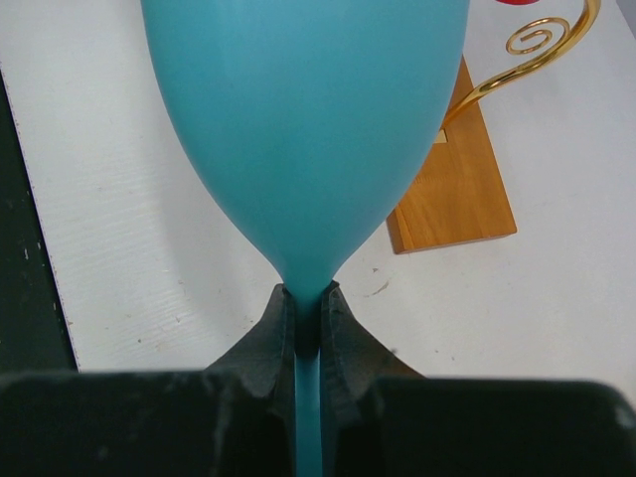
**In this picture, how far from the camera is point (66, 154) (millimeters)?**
318

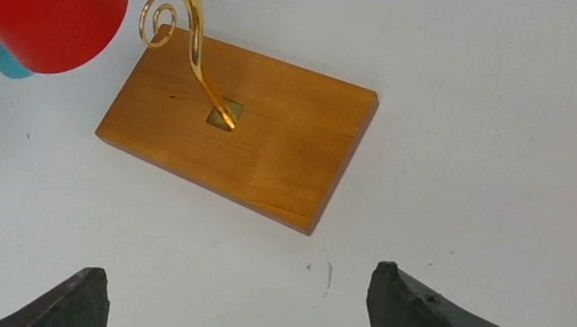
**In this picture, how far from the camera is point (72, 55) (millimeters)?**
330

